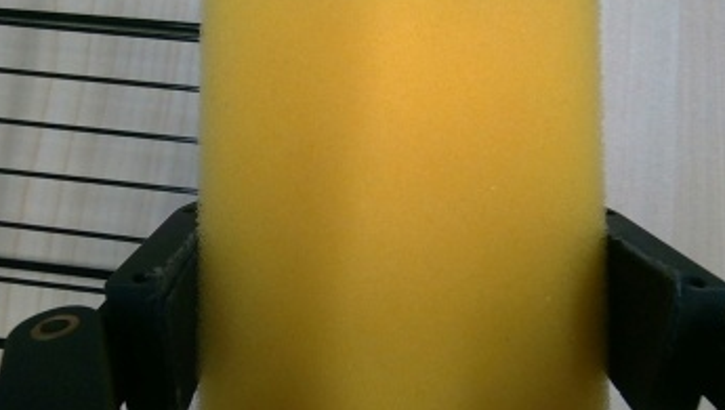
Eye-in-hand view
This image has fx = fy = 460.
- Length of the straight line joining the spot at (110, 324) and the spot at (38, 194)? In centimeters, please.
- 15.5cm
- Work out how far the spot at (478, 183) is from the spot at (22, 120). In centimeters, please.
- 20.2cm
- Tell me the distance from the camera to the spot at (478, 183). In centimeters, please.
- 7.1cm
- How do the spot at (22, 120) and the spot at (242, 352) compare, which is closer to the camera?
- The spot at (242, 352)
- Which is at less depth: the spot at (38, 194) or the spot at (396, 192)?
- The spot at (396, 192)
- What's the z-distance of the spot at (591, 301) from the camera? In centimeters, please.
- 7.7cm
